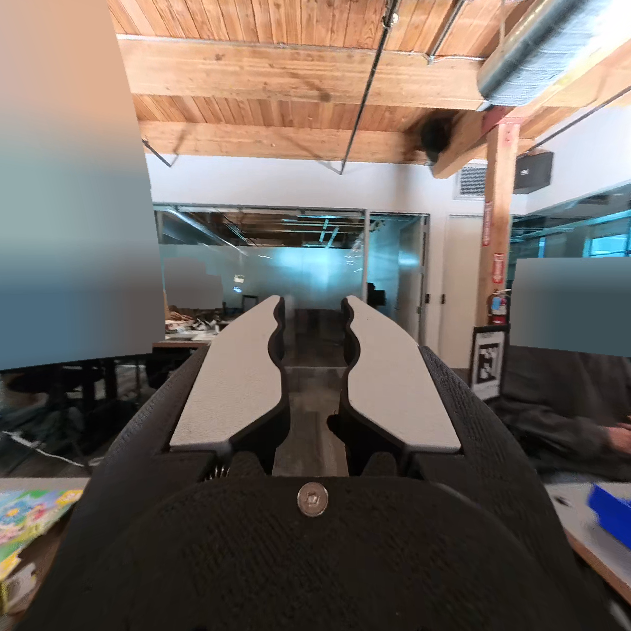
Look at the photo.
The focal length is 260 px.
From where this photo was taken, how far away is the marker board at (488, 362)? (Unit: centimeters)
It's roughly 101.3 centimeters from the lens.

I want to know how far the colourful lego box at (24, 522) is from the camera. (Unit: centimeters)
51.7 centimeters, roughly.

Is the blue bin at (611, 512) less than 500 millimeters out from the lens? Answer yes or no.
no

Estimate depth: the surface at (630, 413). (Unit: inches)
Roughly 42.7 inches from the viewpoint.

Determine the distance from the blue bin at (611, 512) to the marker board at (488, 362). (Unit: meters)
approx 0.484 meters

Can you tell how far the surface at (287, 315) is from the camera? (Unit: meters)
About 4.115 meters from the camera.

